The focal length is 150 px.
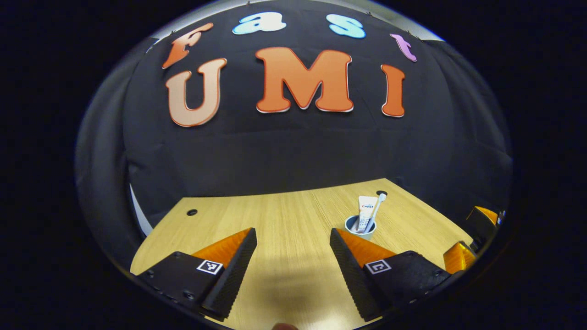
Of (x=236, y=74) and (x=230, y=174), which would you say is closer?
(x=236, y=74)

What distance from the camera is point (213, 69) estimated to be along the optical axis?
33.6cm

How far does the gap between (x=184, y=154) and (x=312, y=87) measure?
55.5 cm

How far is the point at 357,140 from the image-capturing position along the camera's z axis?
533 mm

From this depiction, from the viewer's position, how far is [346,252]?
0.089m

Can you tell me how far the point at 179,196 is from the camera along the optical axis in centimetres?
52.3

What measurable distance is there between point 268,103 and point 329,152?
297 mm

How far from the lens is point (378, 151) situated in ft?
1.802

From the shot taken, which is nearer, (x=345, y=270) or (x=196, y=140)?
(x=345, y=270)

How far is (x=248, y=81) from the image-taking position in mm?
386

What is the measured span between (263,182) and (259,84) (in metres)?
0.405

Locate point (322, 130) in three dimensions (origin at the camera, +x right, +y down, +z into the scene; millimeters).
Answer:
(106, -154, 507)

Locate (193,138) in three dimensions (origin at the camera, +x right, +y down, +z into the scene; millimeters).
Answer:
(-374, -126, 449)

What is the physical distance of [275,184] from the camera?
560 millimetres

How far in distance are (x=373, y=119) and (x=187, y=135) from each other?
28.60 inches

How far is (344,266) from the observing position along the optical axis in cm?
8.4

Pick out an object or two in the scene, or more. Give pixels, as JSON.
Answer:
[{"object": "toothpaste", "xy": [365, 211]}, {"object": "bare wooden desktop", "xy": [284, 215]}]

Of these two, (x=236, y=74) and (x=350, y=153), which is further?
(x=350, y=153)
